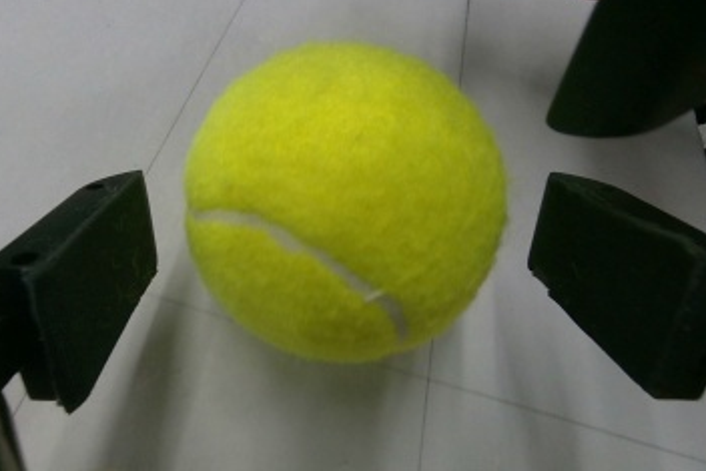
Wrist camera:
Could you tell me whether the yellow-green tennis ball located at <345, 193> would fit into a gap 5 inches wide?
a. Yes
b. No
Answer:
a
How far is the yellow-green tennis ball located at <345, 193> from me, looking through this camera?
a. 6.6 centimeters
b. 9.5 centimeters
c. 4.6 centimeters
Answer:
a
